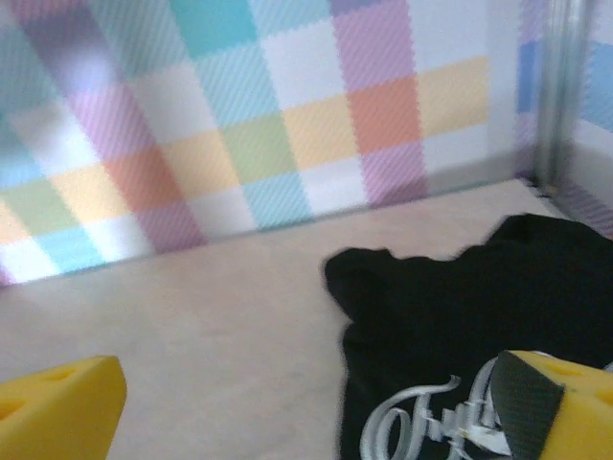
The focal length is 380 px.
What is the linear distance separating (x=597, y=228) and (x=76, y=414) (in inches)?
20.58

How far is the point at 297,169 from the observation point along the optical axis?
53.4cm

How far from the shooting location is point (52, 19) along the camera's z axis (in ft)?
1.40

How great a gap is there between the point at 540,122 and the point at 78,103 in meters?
0.60

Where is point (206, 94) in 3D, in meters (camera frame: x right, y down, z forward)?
(-0.121, -0.174, 0.475)

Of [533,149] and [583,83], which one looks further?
[533,149]

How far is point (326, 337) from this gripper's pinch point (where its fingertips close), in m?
0.30

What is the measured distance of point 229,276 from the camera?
50.5 centimetres

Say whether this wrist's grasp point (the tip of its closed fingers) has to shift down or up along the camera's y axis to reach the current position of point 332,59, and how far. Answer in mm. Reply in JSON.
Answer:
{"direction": "up", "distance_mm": 244}

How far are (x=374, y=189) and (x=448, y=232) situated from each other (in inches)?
5.24

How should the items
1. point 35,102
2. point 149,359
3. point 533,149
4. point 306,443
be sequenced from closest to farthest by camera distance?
1. point 306,443
2. point 149,359
3. point 35,102
4. point 533,149

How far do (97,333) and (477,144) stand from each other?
0.57m

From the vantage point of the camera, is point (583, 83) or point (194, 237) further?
point (194, 237)

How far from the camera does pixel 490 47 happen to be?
45.1 centimetres

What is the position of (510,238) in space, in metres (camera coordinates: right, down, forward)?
(0.207, 0.007, 0.371)

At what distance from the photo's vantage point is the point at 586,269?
29.5cm

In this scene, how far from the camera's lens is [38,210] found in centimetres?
56.4

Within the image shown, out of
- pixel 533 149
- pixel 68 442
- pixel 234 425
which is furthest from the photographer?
pixel 533 149

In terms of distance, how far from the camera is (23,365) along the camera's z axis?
468 millimetres

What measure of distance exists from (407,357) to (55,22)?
20.24 inches

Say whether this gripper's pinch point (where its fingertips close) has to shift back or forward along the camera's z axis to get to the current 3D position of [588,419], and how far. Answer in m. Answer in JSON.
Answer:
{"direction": "back", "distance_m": 0.030}

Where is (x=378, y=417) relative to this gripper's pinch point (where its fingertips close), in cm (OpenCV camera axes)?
(5.3, 9.6, 17.2)

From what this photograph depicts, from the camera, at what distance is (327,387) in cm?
33.6

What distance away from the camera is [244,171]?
53.4 cm

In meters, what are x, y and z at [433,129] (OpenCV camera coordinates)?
(0.177, -0.137, 0.507)

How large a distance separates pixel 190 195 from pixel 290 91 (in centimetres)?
21.0

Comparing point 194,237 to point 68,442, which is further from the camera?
point 194,237
